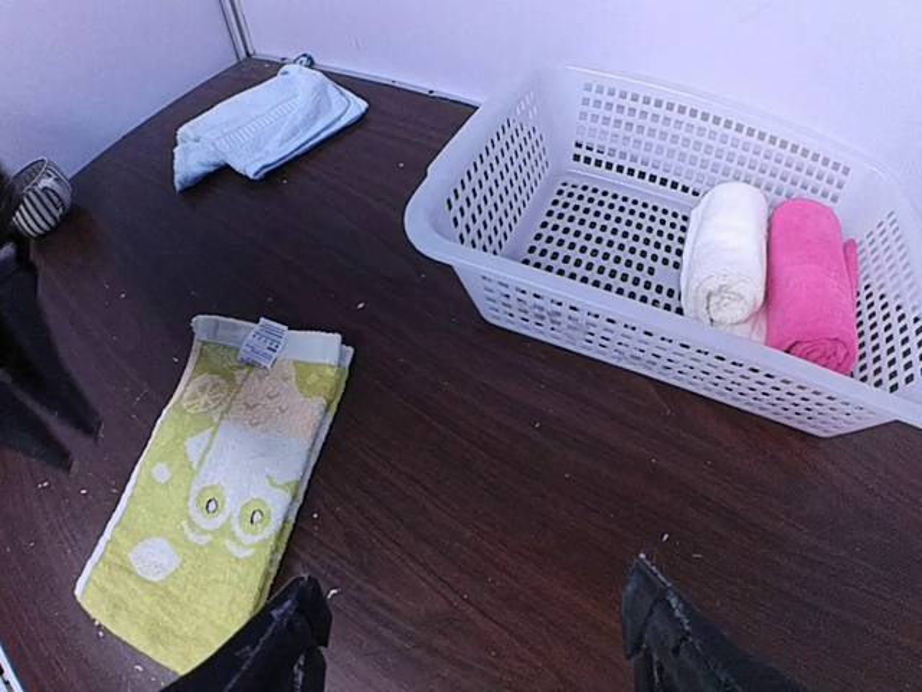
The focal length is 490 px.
<question>With columns numbered from the left edge, is the column shift that would bring the pink roll to the centre positive or negative?</question>
<answer>negative</answer>
<question>For someone behind the camera facing the same way, is the pink roll on their left-hand side?</question>
<answer>no</answer>
